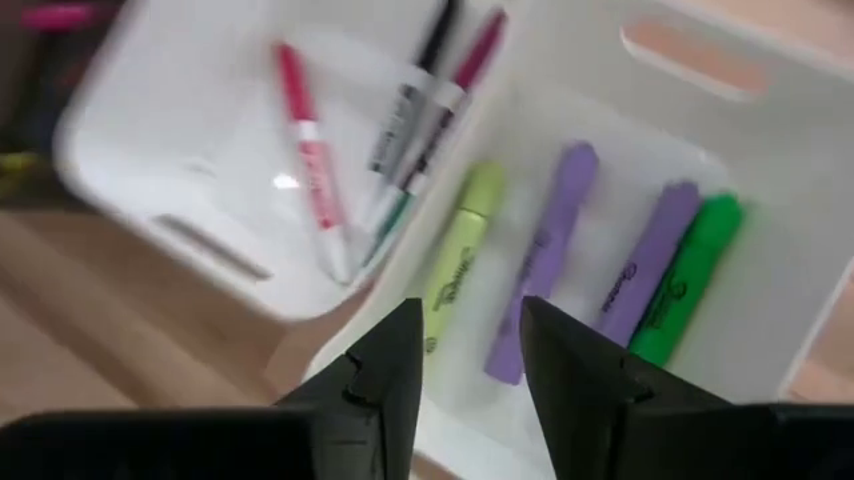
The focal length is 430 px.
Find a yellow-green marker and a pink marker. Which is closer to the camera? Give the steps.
Yellow-green marker: at (485, 184), depth ≈ 21.4 cm
Pink marker: at (298, 95), depth ≈ 24.0 cm
Depths: 21.4 < 24.0
Closer to the camera: yellow-green marker
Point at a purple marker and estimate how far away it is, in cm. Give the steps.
Position in the image: (579, 160)
Endpoints: (501, 381), (587, 144)
Size in pixels = sqrt((587 - 501)^2 + (381 - 144)^2) = 252 px
Real size ≈ 11.9 cm
Depth = focal length * real size / size in pixels = 430 * 11.9 / 252 = 20.3 cm
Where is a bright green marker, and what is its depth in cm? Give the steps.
Position in the image: (710, 235)
Endpoints: (671, 268), (706, 286)
Size in pixels = sqrt((706 - 671)^2 + (286 - 268)^2) = 39 px
Real size ≈ 1.7 cm
Depth = focal length * real size / size in pixels = 430 * 1.7 / 39 = 18.7 cm
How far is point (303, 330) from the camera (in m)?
0.237
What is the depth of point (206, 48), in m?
0.209
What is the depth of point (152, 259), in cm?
25.3
